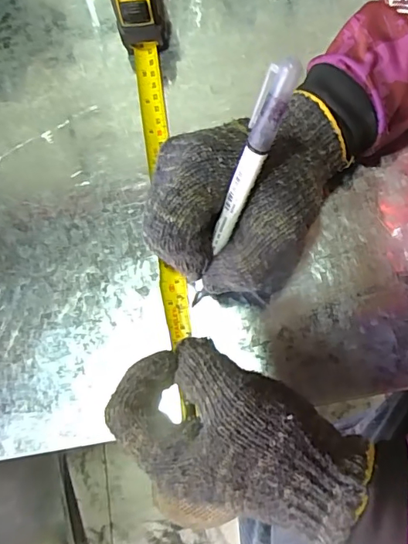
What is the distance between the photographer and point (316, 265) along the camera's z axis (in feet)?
1.042

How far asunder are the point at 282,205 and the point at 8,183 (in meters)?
0.206

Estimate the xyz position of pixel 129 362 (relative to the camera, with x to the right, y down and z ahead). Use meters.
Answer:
(-0.045, 0.055, 0.311)

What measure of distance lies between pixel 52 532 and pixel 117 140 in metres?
0.620

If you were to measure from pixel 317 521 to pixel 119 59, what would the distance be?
0.332 meters

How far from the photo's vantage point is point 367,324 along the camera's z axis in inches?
12.02

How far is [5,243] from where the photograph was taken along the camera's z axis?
33.8 cm

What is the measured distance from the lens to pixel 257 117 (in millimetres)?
219

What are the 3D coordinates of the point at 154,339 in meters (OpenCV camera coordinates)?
(-0.030, 0.041, 0.312)

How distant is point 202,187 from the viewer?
9.49 inches

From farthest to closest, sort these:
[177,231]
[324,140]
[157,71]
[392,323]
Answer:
[157,71] → [392,323] → [324,140] → [177,231]

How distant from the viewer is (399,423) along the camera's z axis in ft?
1.068

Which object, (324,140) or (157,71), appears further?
(157,71)

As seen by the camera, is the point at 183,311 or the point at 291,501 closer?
the point at 291,501

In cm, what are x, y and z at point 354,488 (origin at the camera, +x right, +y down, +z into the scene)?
(7.2, 10.2, 24.0)

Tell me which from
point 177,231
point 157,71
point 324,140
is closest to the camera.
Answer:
point 177,231

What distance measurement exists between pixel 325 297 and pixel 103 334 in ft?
0.471

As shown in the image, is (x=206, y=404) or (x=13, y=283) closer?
(x=206, y=404)

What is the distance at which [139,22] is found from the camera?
1.098ft

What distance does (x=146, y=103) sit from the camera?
1.156ft

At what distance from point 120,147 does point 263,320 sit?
0.530 feet

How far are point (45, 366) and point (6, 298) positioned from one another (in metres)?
0.053

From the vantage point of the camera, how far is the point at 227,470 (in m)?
0.249
